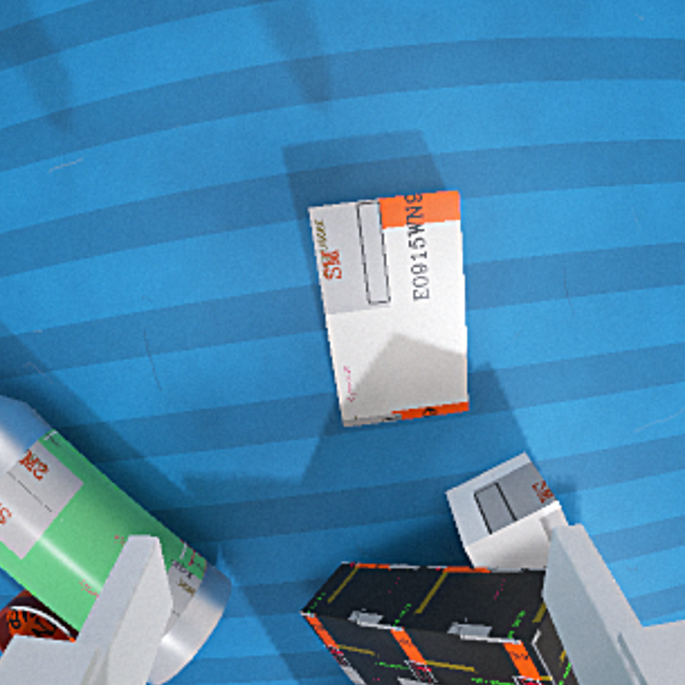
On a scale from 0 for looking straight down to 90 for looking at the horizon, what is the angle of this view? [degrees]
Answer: 13
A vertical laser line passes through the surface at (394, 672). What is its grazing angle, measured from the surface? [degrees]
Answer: 50
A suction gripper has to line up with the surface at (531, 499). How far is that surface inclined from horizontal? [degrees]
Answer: 89
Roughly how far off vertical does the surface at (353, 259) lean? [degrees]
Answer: 74
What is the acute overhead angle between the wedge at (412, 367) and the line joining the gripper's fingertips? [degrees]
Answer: 84
